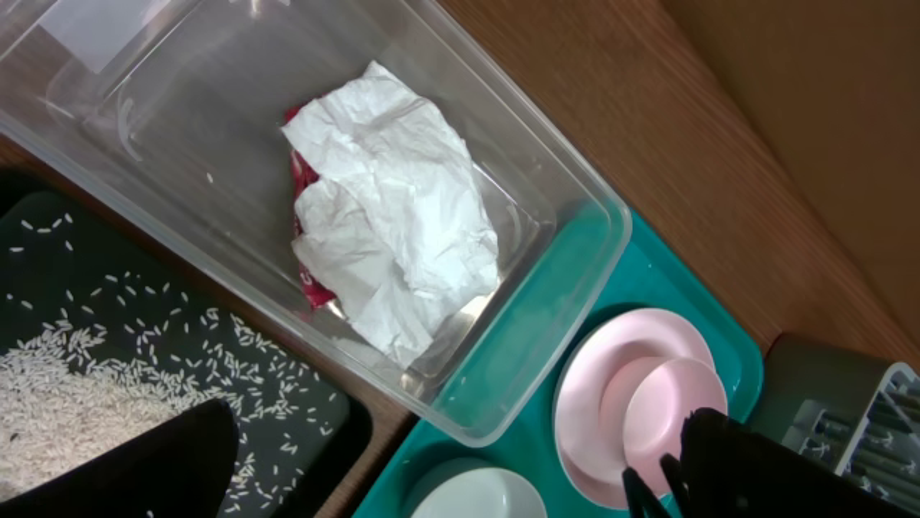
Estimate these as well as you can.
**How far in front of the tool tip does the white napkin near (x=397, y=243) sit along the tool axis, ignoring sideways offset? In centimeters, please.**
20.8 centimeters forward.

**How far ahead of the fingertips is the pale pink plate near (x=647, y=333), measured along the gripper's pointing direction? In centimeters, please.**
29.2 centimeters more.

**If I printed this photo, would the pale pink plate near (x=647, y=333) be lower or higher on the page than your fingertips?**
The pale pink plate near (x=647, y=333) is higher in the photo.

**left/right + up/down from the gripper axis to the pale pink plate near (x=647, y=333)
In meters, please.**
You'd move 0.174 meters to the right and 0.181 meters down.

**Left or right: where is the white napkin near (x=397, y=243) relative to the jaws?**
My answer: left.

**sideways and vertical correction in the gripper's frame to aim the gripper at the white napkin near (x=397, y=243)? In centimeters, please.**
To line the gripper up with the white napkin near (x=397, y=243) in its own frame, it should move 4.2 centimeters to the left and 5.3 centimeters down.

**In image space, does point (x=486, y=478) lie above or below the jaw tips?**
Point (x=486, y=478) appears below the jaw tips in the frame.

